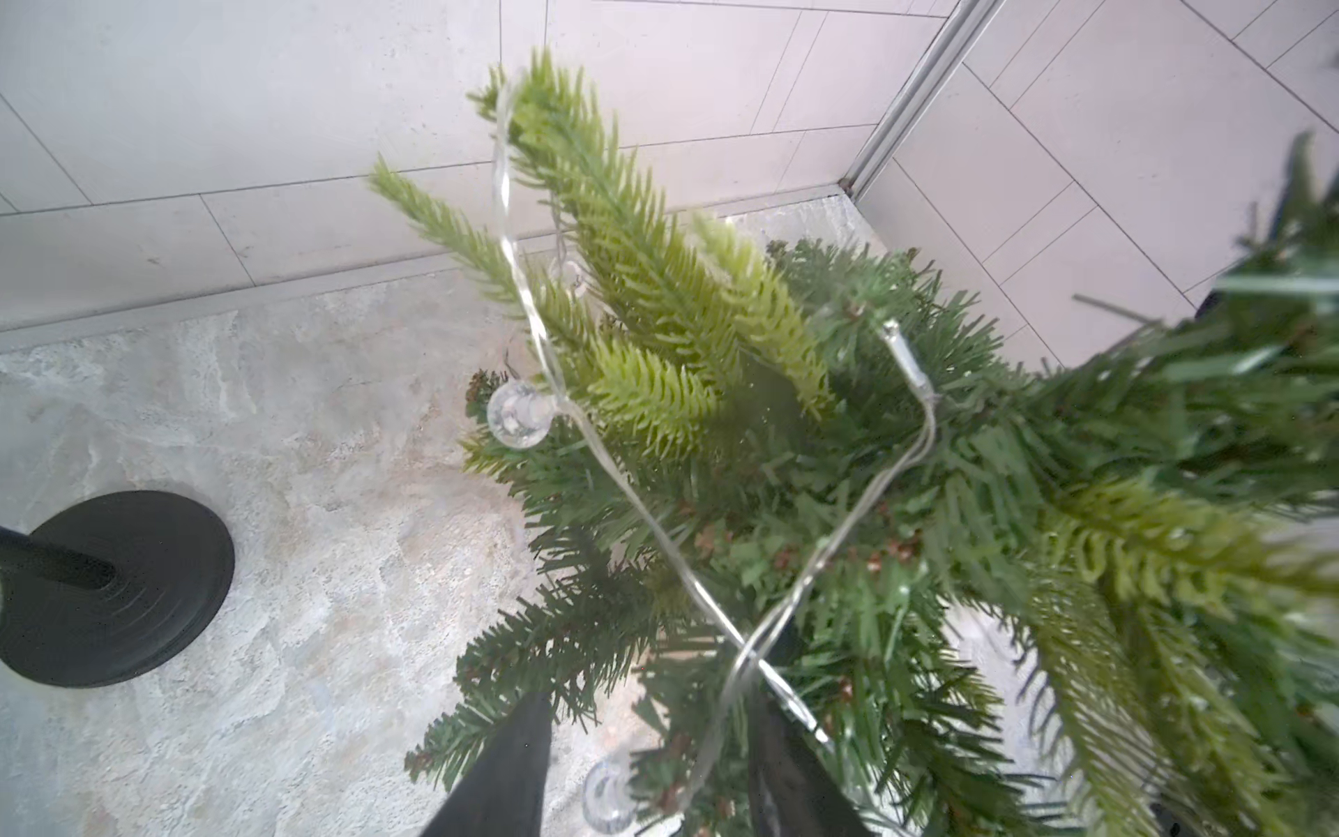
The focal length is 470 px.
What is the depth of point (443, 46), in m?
0.36
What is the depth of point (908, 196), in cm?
69.2
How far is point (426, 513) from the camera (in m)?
0.36
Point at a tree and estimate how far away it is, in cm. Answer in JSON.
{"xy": [1095, 498], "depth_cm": 9.4}
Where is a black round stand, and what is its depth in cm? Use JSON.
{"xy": [114, 582], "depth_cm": 28.3}
